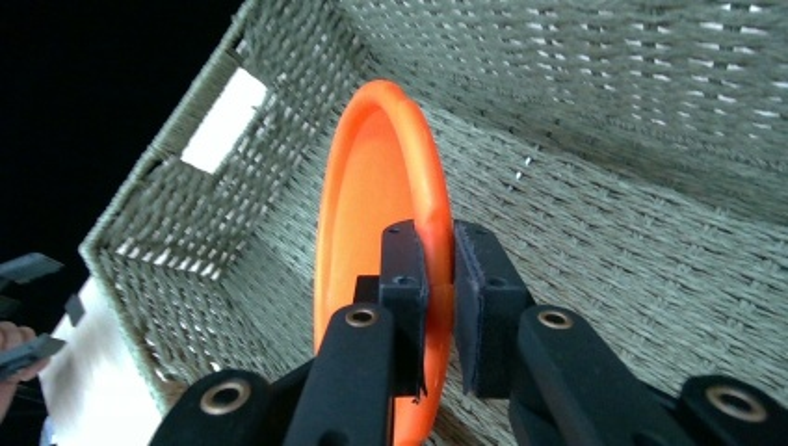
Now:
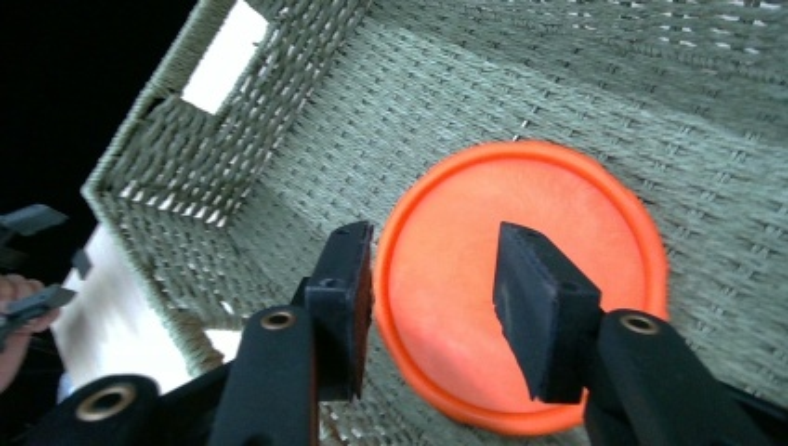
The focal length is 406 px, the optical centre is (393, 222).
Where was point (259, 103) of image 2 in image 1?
[256, 161]
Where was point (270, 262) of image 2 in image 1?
[262, 317]
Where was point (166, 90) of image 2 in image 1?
[166, 152]
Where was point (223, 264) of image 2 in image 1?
[216, 320]
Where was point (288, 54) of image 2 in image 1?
[285, 116]
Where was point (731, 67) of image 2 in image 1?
[699, 145]
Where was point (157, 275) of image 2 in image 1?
[148, 340]
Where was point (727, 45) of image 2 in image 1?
[694, 127]
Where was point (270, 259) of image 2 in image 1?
[262, 313]
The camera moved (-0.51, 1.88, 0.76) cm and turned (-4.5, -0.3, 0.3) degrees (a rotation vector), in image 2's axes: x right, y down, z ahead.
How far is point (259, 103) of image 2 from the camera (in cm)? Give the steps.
Same point in image 1: (256, 161)
Lens distortion: small
Corrected for the turn = (256, 161) rotated by (4.5, 0.3, -0.3) degrees = (256, 129)
Parallax in y = 129 - 103 = 26 px
Pixels from centre = 129 - 222 = -93 px
Depth = (focal length · move down - pixels from centre · move ahead) / parallax = (406 · 1.88 - (-93) · 0.76) / 26 = (763.28 - (-70.68)) / 26 = 833.96 / 26 = 32.1 cm
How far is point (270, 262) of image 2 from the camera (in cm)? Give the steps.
Same point in image 1: (262, 317)
Lens distortion: small
Corrected for the turn = (262, 317) rotated by (4.5, 0.3, -0.3) degrees = (267, 284)
Parallax in y = 284 - 262 = 22 px
Pixels from centre = 284 - 222 = 62 px
Depth = (focal length · move down - pixels from centre · move ahead) / parallax = (406 · 1.88 - 62 · 0.76) / 22 = (763.28 - 47.12) / 22 = 716.16 / 22 = 32.6 cm
